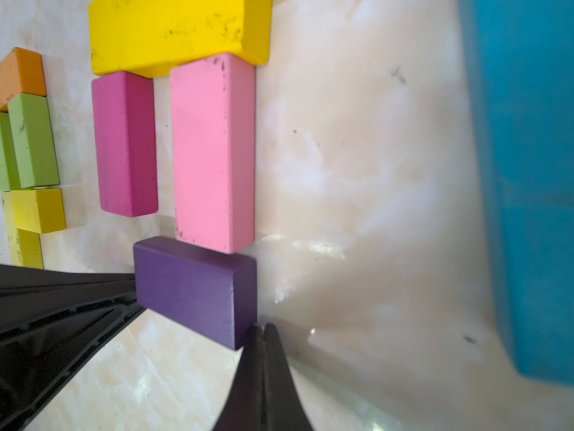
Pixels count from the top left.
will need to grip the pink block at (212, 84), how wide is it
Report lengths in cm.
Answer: roughly 3.1 cm
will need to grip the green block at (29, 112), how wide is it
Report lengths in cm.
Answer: roughly 3.0 cm
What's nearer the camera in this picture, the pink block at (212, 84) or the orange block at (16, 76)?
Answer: The pink block is nearer the lens.
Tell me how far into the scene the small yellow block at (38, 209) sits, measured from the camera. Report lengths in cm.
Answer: Roughly 17.5 cm from the viewpoint.
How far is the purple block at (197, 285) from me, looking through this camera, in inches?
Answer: Depth: 3.5 in.
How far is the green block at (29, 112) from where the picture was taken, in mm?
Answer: I'd estimate 172 mm.
